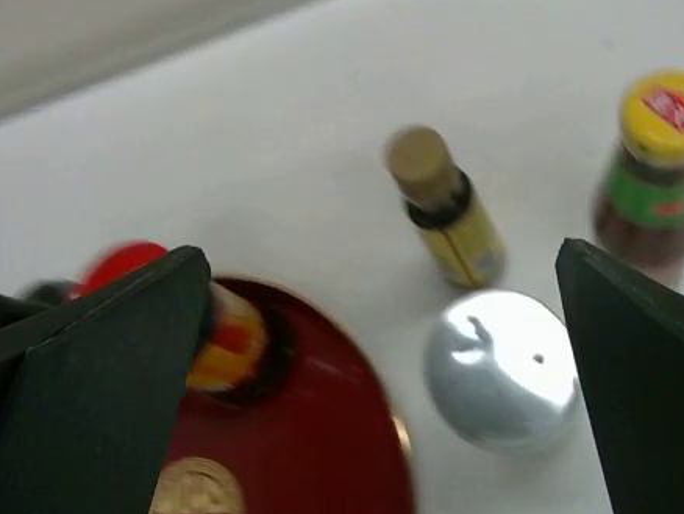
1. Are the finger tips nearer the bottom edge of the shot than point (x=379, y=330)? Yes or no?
no
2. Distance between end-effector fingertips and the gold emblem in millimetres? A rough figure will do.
319
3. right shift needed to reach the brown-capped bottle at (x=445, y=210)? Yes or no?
yes
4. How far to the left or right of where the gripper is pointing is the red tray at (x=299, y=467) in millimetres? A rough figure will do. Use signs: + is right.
-57
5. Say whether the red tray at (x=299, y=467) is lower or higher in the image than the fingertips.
lower
